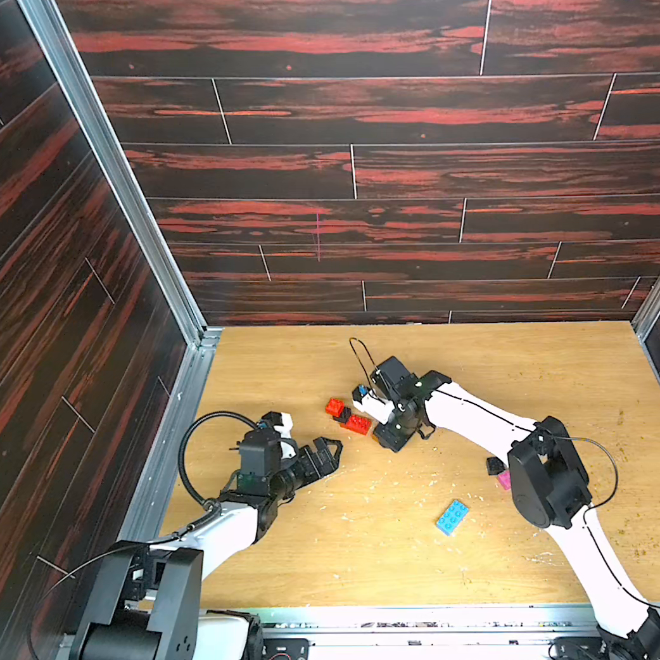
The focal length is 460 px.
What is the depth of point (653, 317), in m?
1.20
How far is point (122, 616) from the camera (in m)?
0.45
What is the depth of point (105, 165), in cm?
87.4
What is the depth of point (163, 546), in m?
0.48
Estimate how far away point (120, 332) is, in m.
0.93
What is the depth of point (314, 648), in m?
0.78
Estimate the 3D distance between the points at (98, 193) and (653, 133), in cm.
104.6
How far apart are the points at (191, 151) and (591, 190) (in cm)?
79.0
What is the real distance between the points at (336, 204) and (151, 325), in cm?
50.5
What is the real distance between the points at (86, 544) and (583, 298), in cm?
120.8
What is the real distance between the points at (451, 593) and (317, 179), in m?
0.82
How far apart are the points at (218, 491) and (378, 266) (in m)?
0.62
